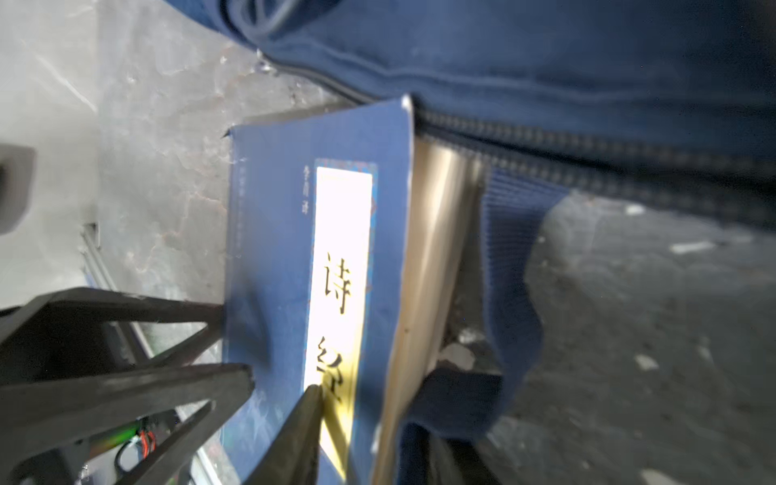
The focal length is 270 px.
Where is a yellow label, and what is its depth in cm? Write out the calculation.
Position in the image: (343, 187)
Edges: (328, 457), (344, 169)
Size in the image = √((344 - 328)² + (457 - 169)²) = 288 px
Actual size ≈ 8.9 cm
Depth = focal length · actual size / size in the image = 270 · 8.9 / 288 = 8.3 cm
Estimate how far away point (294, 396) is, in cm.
10.9
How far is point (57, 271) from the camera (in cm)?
43.7
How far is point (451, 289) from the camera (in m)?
0.08
